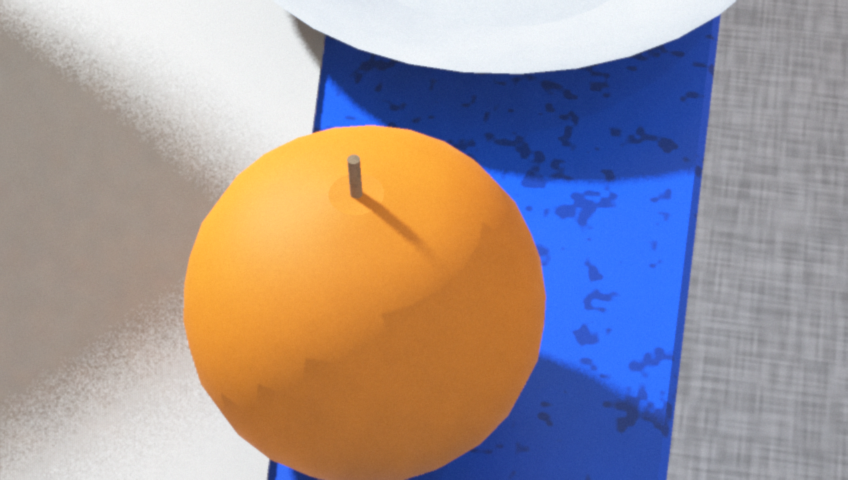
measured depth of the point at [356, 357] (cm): 33.3
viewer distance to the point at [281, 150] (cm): 36.0
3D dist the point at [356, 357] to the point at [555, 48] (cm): 14.4
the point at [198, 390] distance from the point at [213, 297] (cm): 6.0
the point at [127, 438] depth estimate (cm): 39.2
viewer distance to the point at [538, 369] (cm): 40.4
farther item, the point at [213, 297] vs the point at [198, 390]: point at [198, 390]
